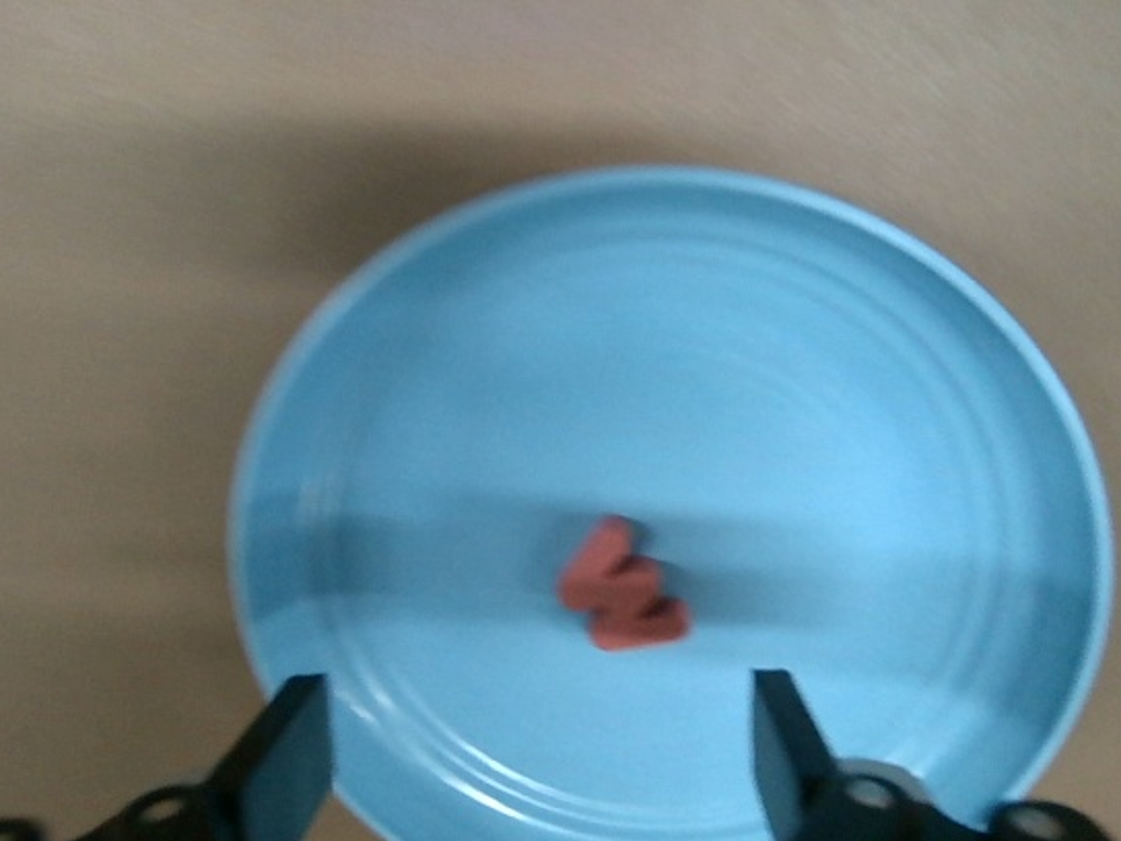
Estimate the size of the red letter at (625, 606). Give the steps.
Real size ≈ 3.2 cm
Edges: (582, 544), (654, 647)
Apparent size = √((654 - 582)² + (647 - 544)²) = 126 px
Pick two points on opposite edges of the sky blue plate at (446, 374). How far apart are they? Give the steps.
Real size ≈ 19.3 cm
Edges: (245, 633), (1082, 423)
Apparent size = √((1082 - 245)² + (633 - 423)²) = 863 px
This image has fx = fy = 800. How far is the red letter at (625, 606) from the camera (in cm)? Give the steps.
Depth = focal length × real size / apparent size = 800 × 3.2 / 126 = 20.3 cm
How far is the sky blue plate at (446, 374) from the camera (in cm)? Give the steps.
Depth = focal length × real size / apparent size = 800 × 19.3 / 863 = 17.9 cm
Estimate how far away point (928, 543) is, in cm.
19.1
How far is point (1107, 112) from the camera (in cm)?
16.4
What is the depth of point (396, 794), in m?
0.212
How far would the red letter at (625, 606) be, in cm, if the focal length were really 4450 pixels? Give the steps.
Depth = focal length × real size / apparent size = 4450 × 3.2 / 126 = 113.0 cm
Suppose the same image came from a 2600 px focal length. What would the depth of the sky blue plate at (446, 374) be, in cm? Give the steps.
Depth = focal length × real size / apparent size = 2600 × 19.3 / 863 = 58.1 cm
